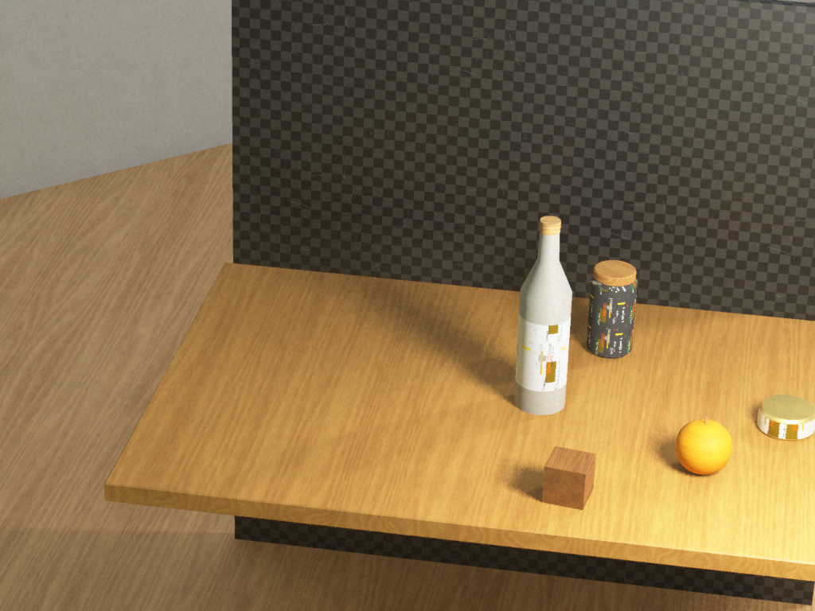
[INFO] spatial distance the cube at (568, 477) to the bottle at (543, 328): 28 cm
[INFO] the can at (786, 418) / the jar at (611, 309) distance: 34 cm
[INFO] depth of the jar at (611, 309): 366 cm
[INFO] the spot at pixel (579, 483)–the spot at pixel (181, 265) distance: 220 cm
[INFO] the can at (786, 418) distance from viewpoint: 348 cm
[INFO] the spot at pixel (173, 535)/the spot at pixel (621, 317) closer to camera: The spot at pixel (621, 317)
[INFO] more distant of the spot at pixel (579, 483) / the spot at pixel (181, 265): The spot at pixel (181, 265)
